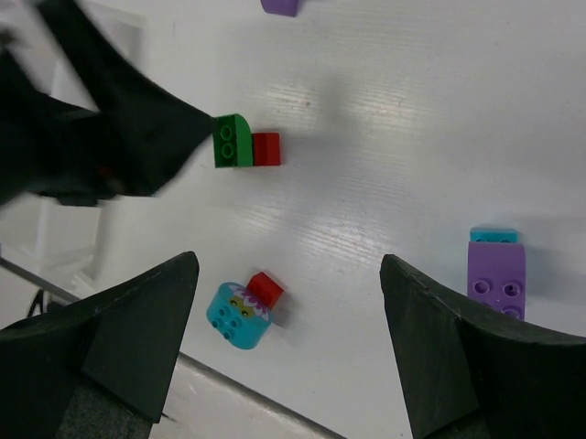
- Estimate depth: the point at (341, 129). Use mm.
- 322 mm
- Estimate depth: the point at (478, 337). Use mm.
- 68 mm
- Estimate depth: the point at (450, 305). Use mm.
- 90 mm
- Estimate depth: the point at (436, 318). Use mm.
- 88 mm
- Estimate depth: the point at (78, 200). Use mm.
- 203 mm
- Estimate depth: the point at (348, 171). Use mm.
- 325 mm
